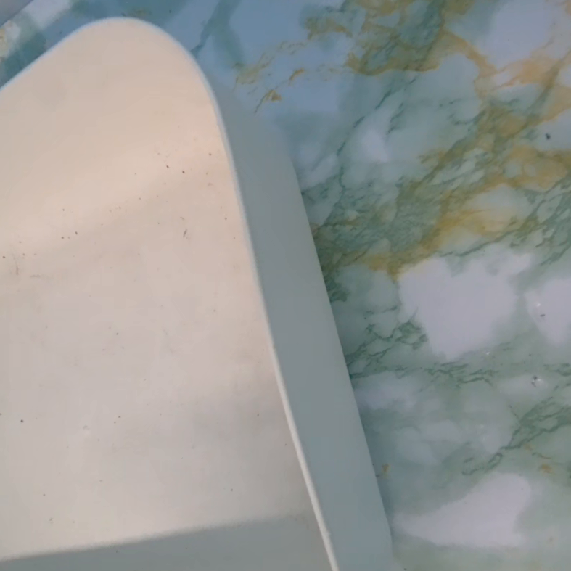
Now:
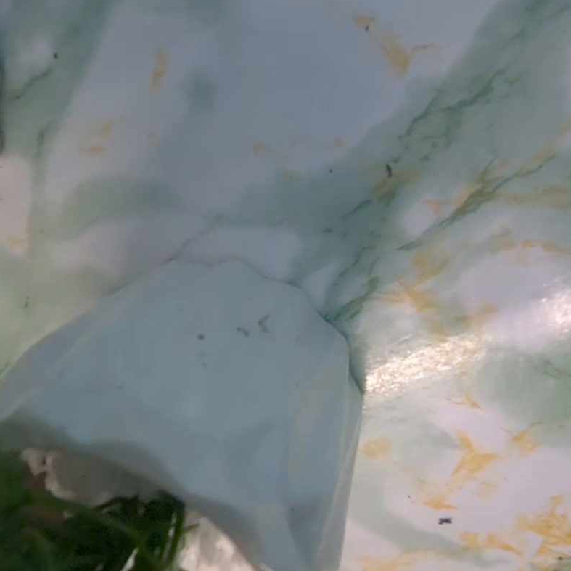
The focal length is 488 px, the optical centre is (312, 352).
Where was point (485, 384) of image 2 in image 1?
out of view
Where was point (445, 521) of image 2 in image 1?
out of view
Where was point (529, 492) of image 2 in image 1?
out of view
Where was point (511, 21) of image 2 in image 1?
out of view
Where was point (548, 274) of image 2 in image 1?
out of view
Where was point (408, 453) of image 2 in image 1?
out of view
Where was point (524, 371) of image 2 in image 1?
out of view
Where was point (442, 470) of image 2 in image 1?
out of view
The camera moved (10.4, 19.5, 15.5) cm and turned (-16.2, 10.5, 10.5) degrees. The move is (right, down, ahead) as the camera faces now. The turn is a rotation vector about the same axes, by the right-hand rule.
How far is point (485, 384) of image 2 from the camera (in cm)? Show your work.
Match in image 1: out of view, so can't triangulate
Estimated depth ≈ 15.0 cm
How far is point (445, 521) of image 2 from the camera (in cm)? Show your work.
Match in image 1: out of view, so can't triangulate
Estimated depth ≈ 17.1 cm
